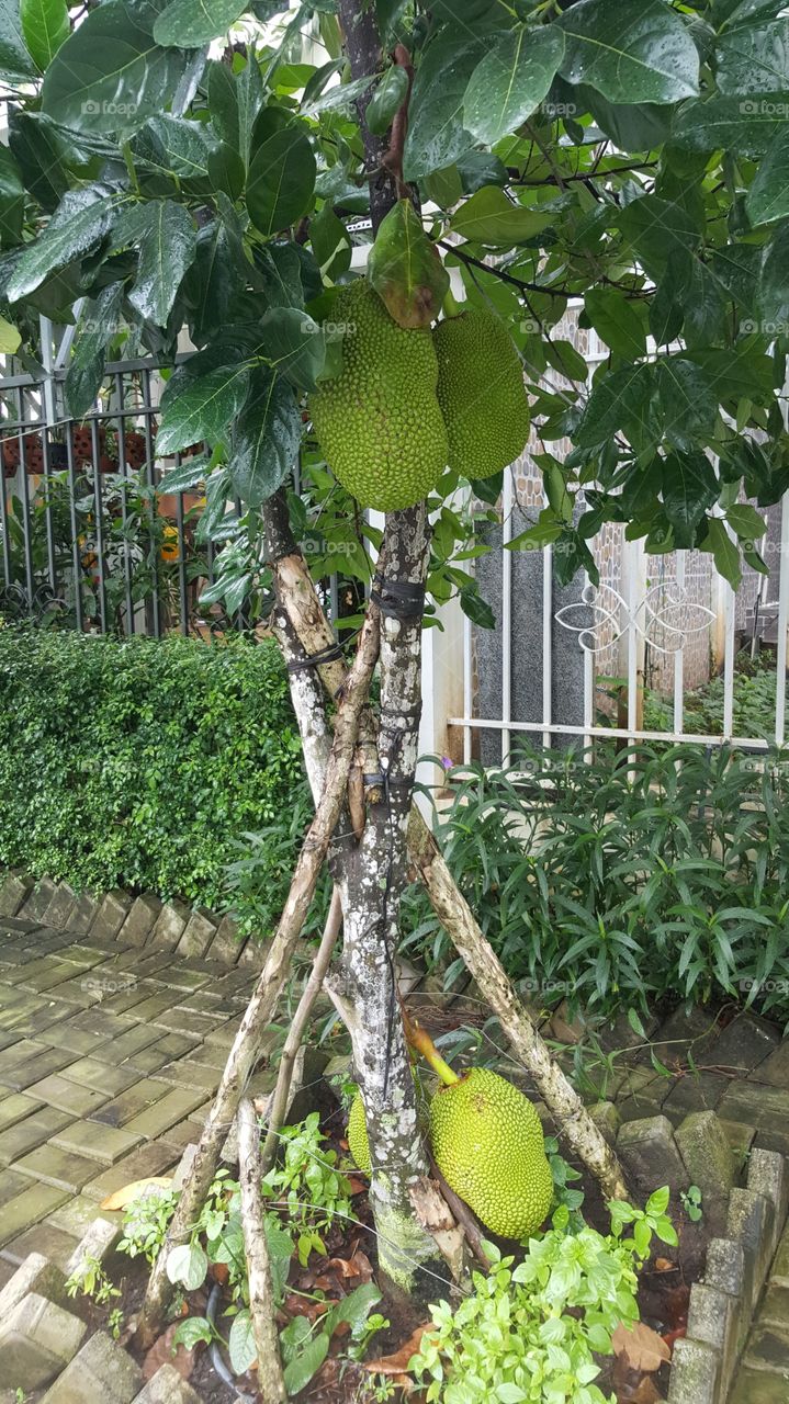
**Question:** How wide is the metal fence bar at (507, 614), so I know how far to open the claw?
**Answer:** 0.02 m

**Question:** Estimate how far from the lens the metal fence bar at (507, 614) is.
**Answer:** 2.92 m

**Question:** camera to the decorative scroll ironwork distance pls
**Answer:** 2.97 m

